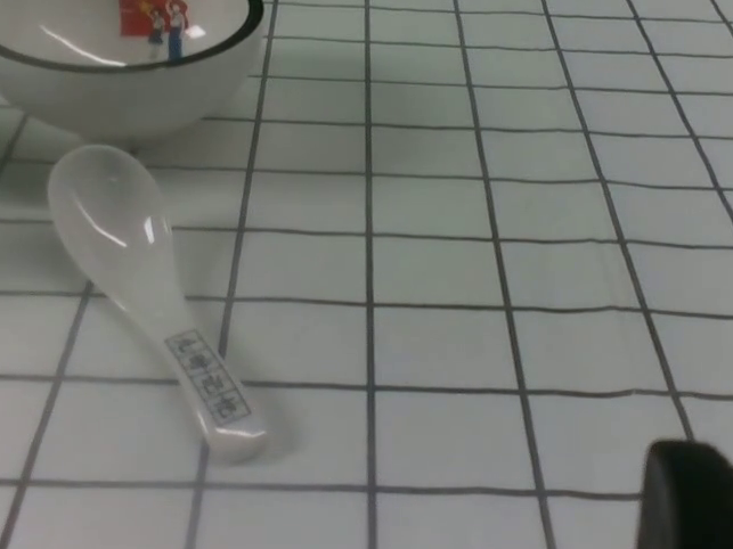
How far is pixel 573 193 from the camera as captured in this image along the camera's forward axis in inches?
15.99

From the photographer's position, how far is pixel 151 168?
1.354ft

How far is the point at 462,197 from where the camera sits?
39.9 cm

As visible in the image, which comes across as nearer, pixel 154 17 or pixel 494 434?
pixel 494 434

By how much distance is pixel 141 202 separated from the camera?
363 mm

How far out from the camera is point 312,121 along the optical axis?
44.5 centimetres

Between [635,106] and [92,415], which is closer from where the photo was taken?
[92,415]

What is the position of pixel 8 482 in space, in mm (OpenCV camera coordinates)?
(-95, 55, 282)

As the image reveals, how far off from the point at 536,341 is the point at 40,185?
19.4 cm

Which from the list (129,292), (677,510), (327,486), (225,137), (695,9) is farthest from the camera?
(695,9)

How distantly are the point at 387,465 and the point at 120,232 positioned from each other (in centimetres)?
12.6

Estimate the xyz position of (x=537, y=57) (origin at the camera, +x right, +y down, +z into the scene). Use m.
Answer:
(0.084, -0.107, 0.505)

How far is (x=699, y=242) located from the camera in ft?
1.260

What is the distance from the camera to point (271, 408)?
1.004 ft

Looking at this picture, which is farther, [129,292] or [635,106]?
[635,106]

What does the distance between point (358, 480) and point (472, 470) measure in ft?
0.106

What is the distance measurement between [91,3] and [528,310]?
0.793 feet

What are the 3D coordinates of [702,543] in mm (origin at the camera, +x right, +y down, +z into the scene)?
(29, 24, 90)

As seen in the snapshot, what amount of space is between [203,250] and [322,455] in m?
0.103

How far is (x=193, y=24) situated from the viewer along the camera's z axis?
44.9cm

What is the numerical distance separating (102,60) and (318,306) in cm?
18.0

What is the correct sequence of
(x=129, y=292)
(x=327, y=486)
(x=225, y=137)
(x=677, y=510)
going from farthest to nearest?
1. (x=225, y=137)
2. (x=129, y=292)
3. (x=327, y=486)
4. (x=677, y=510)

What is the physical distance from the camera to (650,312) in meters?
0.351
